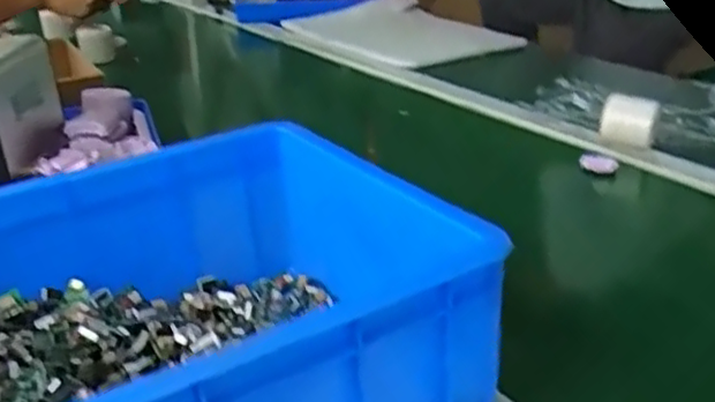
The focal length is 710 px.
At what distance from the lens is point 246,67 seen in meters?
1.636

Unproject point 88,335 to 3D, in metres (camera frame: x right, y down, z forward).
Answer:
(-0.166, 0.083, 0.440)

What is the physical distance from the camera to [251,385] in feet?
0.967

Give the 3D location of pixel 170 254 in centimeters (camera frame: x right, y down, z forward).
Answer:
(-13.9, 4.0, 52.7)

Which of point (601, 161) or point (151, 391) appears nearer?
point (151, 391)

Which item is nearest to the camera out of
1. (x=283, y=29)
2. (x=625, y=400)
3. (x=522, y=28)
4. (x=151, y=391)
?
(x=151, y=391)

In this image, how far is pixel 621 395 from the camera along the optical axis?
88.9cm

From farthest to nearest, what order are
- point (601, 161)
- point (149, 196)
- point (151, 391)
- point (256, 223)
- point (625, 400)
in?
point (625, 400) > point (601, 161) > point (256, 223) > point (149, 196) > point (151, 391)

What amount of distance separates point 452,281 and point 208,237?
256mm

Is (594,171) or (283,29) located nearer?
(594,171)

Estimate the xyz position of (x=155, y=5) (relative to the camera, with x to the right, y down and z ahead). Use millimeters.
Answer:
(-539, -520, 1894)

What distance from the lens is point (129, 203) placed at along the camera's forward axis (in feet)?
1.602

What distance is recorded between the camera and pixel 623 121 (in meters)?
0.794

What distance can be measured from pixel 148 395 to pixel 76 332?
19.7 cm

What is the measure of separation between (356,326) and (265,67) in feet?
4.652

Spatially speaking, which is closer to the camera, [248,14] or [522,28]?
[248,14]

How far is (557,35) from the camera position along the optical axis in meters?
1.613

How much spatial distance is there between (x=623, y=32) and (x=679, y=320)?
0.790 metres

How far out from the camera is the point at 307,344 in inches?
11.79

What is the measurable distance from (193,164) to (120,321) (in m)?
0.119

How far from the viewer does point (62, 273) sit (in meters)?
0.485

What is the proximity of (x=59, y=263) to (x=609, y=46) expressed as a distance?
1268 millimetres

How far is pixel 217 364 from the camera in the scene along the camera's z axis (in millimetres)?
277
